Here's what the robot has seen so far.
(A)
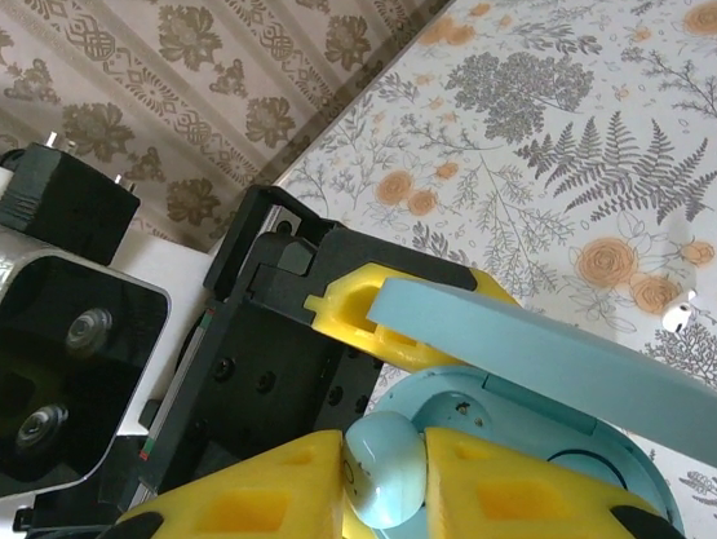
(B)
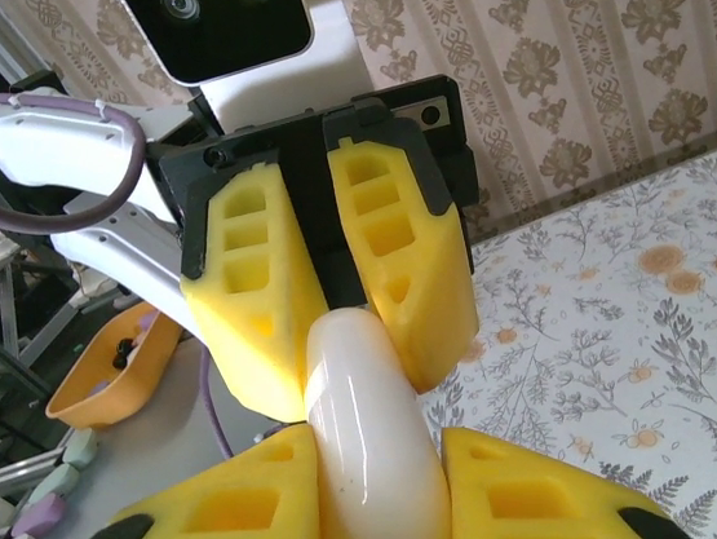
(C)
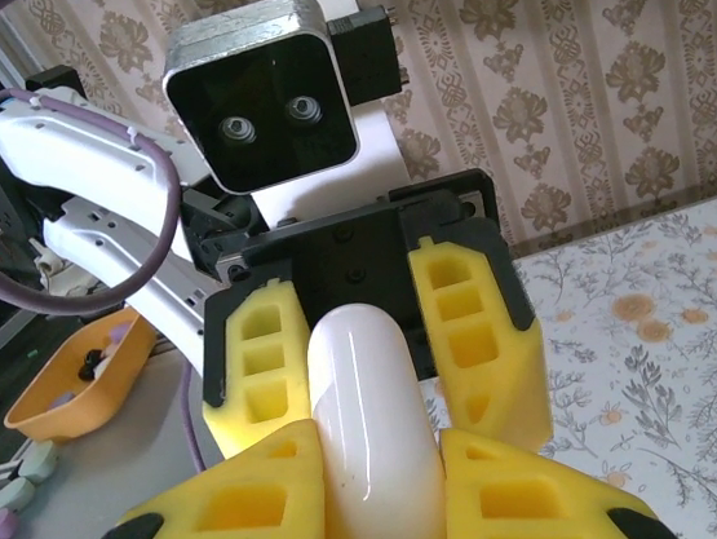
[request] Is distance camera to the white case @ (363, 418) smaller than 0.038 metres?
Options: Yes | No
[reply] No
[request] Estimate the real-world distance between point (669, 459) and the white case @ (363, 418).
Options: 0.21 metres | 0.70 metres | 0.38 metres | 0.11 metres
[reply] 0.38 metres
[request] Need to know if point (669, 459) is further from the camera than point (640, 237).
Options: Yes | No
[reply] No
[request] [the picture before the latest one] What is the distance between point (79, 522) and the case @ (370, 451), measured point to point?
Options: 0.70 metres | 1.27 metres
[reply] 0.70 metres
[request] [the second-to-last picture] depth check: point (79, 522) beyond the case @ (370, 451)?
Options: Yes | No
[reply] Yes
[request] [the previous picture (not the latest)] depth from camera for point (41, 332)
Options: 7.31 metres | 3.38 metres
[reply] 3.38 metres
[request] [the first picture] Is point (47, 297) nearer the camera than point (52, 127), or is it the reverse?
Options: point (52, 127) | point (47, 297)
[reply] point (47, 297)
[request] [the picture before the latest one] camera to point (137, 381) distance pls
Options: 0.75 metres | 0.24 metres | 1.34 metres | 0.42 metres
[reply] 0.75 metres
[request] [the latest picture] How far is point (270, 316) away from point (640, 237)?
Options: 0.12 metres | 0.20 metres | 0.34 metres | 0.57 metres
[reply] 0.57 metres
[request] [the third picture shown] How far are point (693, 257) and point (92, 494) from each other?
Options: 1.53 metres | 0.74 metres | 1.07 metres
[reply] 0.74 metres
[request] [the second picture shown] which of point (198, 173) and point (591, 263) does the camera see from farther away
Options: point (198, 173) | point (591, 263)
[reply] point (591, 263)
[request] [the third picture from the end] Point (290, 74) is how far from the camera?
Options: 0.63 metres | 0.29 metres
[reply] 0.63 metres
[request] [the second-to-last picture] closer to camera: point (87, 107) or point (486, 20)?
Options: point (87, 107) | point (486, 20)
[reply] point (87, 107)
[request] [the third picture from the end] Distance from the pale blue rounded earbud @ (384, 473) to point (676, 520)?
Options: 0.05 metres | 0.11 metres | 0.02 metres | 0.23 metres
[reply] 0.05 metres
